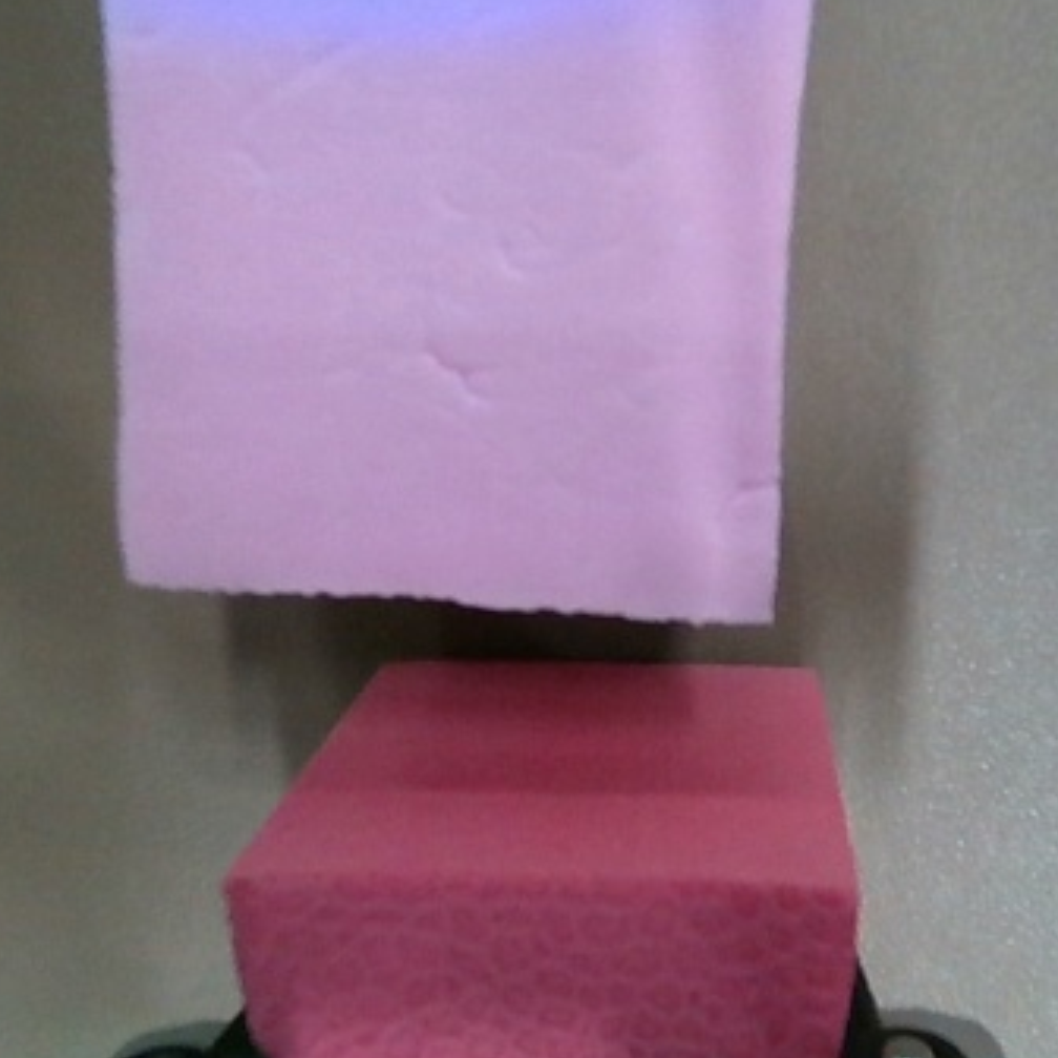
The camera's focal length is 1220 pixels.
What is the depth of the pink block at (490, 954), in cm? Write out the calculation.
Actual size: about 5.8 cm
Edges: (237, 954), (854, 954)
Size in the image = 854 - 237 = 617 px
Distance from the camera = focal length * actual size / size in the image = 1220 * 5.8 / 617 = 11.5 cm
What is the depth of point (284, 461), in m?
0.110
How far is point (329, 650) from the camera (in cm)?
17.6
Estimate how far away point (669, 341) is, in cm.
10.7
